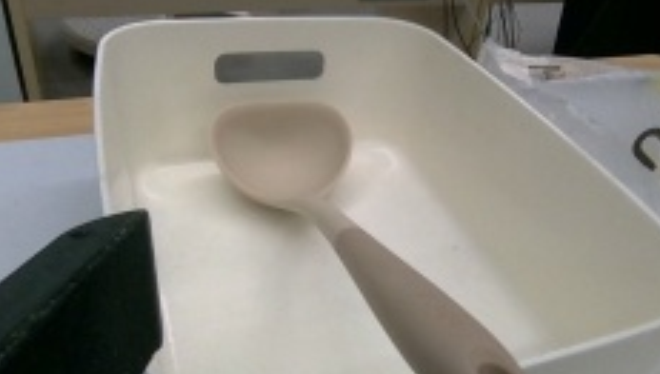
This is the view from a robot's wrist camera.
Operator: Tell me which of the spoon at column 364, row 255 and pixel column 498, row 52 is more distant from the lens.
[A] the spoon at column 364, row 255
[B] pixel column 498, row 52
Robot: [B] pixel column 498, row 52
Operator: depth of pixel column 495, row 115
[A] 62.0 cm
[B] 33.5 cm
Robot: [B] 33.5 cm
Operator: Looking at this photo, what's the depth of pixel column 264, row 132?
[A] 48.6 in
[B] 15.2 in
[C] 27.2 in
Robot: [B] 15.2 in
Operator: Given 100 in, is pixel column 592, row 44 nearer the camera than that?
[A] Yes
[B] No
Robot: [A] Yes
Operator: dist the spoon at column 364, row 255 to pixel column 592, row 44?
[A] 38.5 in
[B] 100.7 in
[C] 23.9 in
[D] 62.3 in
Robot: [D] 62.3 in
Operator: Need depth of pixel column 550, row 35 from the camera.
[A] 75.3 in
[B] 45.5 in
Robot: [A] 75.3 in
